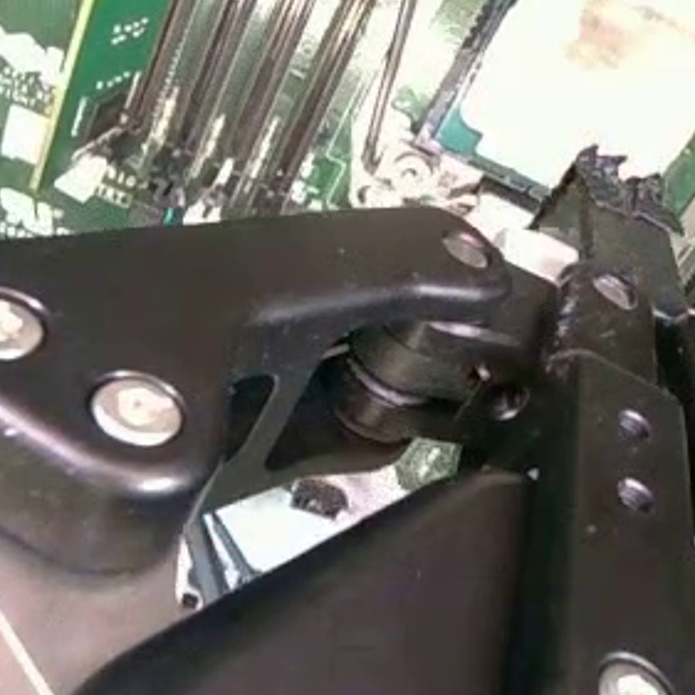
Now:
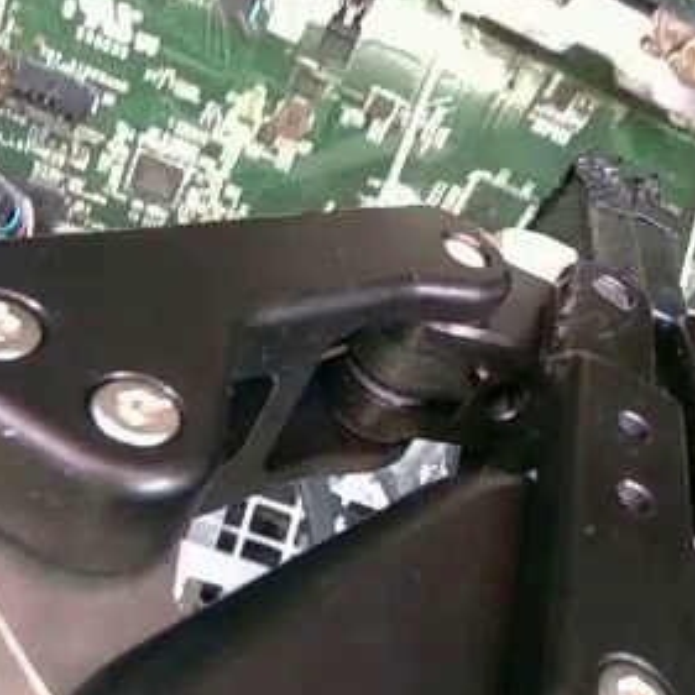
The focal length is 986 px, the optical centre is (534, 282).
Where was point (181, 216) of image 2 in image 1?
hidden
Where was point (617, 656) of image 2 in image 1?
on the gripper
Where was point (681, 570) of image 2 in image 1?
on the gripper
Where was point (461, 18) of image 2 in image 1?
hidden
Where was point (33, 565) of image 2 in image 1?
on the gripper
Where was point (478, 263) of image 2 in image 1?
on the gripper
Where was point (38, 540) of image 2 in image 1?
on the gripper
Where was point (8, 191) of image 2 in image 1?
out of view
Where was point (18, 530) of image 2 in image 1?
on the gripper
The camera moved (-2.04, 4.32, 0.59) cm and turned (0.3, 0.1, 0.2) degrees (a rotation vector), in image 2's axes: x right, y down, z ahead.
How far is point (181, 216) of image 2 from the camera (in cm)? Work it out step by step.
Same point in image 1: hidden, so can't triangulate
Depth ≈ 23.5 cm
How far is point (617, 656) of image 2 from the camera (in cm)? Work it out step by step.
Same point in image 1: it moves with the camera, so can't triangulate
Depth ≈ 6.5 cm
